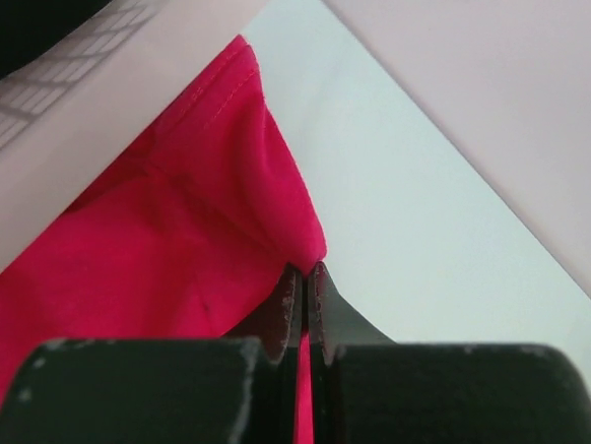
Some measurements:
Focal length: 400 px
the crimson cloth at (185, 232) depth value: 0.171 m
